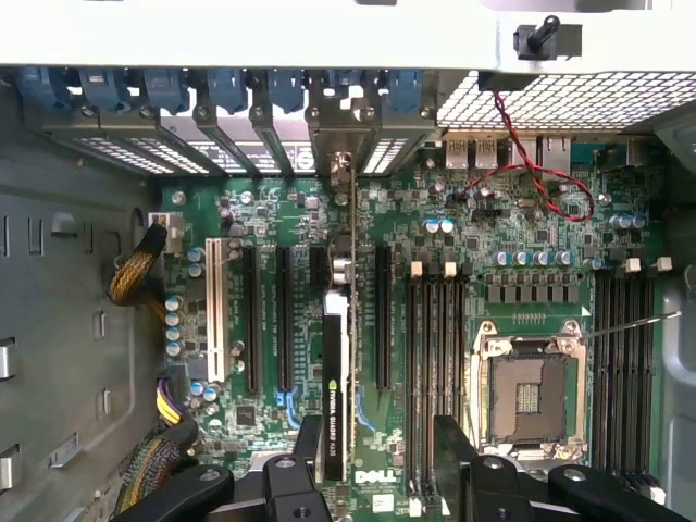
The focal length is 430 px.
distance the gpu at column 338, row 390 and the motherboard at column 512, row 272

Looks like 5.6 inches.

distance the point at column 583, row 126 and the point at column 470, row 407

Looks like 7.1 inches.

distance the point at column 45, row 397 and the point at column 464, row 62

Looks like 7.6 inches.

distance the point at column 495, row 333 and the point at column 198, row 417

Looks like 7.7 inches.

Out of the gpu at column 338, row 390 and the point at column 198, row 417, which one is the farther away?

My answer is the point at column 198, row 417.

Work out how far the motherboard at column 512, row 272 is from the camera's viewpoint.

About 10.8 inches from the camera.

Can you tell how far the point at column 495, row 333 is from the camera?

10.8 inches, roughly.

In this image, which is closer: the point at column 464, row 62 or the point at column 282, row 146?

the point at column 464, row 62

